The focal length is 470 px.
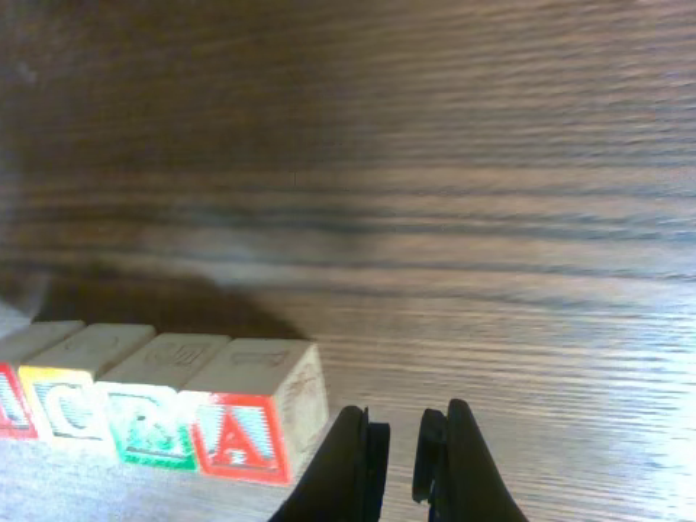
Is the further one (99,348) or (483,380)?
(99,348)

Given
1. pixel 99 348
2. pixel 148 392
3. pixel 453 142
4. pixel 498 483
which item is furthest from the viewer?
pixel 99 348

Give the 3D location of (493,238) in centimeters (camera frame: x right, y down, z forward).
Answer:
(3.9, -0.6, 12.3)

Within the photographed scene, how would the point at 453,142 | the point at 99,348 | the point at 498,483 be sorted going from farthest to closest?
the point at 99,348 > the point at 453,142 > the point at 498,483

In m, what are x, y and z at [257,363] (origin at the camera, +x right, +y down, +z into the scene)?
(-0.027, 0.031, 0.144)

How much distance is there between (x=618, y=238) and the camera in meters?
0.11

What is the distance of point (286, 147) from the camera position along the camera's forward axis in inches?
5.23

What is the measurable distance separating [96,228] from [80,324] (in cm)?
4.1

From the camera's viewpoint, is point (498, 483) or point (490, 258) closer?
point (498, 483)

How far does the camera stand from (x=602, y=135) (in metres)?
0.11

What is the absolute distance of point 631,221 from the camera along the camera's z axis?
0.11 m

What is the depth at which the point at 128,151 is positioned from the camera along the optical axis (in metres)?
0.15

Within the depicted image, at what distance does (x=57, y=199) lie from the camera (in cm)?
16.5

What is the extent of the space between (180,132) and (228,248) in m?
0.04

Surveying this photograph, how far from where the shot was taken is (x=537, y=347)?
0.13m

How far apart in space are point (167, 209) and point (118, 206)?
1.9cm

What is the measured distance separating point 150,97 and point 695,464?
18.8cm

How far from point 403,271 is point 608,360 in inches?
2.38

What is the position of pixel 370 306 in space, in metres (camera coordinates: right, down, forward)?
(0.007, 0.014, 0.141)

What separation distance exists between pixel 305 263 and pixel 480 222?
2.09 inches

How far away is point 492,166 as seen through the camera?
117 mm

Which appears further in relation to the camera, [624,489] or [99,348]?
[99,348]

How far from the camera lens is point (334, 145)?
5.05 inches
